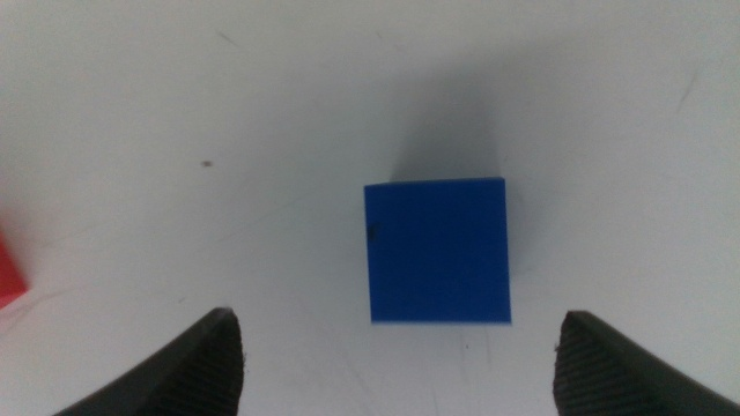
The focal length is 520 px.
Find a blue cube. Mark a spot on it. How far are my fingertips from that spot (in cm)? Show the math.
Where the fingertips would meet: pixel (394, 351), depth ≈ 11.9 cm
Blue cube: pixel (437, 250), depth ≈ 18.1 cm
Forward = object depth - fingertip depth = 18.1 - 11.9 = 6.2 cm
Right of the fingertips ≈ 1.9 cm
Down from the fingertips ≈ -1.8 cm
Straight-line distance = √(forward² + right² + down²) = √(6.2² + 1.9² + (-1.8)²) = 6.7 cm
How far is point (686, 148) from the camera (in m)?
0.208
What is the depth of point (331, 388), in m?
0.244
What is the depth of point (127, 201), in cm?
26.1
